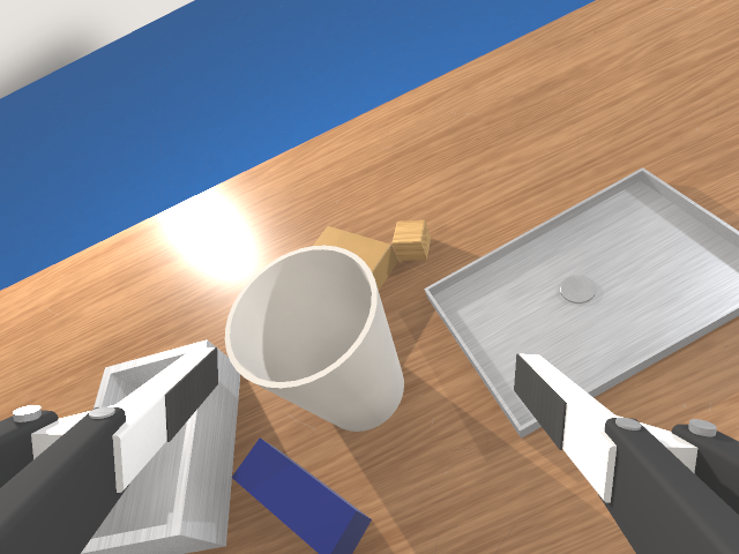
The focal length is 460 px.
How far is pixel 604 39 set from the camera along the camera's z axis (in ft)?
1.510

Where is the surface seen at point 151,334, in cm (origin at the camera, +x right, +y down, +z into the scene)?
(-19.6, 5.1, 41.5)

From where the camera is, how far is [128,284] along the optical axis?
0.468 m

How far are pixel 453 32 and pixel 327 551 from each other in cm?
252.1

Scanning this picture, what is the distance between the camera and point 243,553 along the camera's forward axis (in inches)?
11.02

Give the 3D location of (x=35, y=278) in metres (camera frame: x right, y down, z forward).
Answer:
(-0.381, 0.002, 0.527)

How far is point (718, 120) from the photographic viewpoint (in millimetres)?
359

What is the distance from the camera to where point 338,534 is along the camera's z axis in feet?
0.797

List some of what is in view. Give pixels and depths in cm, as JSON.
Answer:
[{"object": "block", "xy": [301, 501], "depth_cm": 25.9}, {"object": "coin", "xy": [577, 289], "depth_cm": 30.7}, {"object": "cup", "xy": [313, 332], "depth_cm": 30.8}, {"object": "tray", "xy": [633, 309], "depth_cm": 29.0}]

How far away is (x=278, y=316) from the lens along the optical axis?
284 millimetres

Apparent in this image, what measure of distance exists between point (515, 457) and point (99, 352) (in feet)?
1.205

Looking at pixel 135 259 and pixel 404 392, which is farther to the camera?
pixel 135 259

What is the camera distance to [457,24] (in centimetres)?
234.6

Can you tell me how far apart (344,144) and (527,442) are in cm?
34.8

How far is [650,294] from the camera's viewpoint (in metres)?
0.292

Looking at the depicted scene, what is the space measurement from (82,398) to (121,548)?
0.177 meters

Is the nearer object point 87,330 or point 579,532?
point 579,532

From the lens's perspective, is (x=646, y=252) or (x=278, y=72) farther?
(x=278, y=72)
